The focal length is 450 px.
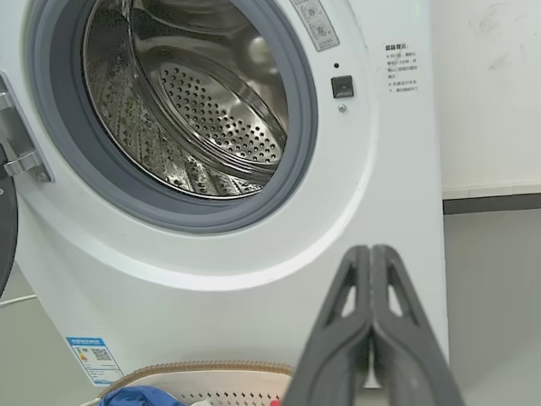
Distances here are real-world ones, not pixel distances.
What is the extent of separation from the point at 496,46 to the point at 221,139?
0.619 m

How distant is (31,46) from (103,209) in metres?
0.207

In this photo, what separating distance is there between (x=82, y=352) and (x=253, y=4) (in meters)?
0.619

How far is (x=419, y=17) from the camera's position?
0.411 meters

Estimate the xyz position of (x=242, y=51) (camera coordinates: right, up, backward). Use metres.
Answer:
(-0.048, 0.282, -0.888)

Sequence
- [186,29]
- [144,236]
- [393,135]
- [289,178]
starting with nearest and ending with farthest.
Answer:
[393,135] < [289,178] < [144,236] < [186,29]

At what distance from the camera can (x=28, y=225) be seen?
68.4cm

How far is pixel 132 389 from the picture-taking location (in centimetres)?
59.3

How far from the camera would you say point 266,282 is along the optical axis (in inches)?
24.06

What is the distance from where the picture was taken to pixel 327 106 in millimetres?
498

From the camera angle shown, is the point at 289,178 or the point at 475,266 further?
the point at 475,266

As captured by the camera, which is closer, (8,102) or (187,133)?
(8,102)

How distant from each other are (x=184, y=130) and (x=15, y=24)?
1.349 ft

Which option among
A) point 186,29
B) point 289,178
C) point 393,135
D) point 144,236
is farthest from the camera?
point 186,29

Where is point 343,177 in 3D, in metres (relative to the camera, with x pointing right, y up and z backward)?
(0.085, 0.030, -0.527)

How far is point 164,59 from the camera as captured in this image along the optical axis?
3.053ft

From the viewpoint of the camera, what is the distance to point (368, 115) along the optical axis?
1.586ft

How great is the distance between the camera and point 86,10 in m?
0.580

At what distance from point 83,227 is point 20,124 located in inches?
5.85

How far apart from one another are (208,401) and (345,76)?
0.479 metres

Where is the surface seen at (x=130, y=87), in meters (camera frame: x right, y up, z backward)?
(-0.253, 0.212, -0.915)

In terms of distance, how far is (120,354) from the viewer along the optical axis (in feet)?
2.523

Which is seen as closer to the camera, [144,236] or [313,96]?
[313,96]
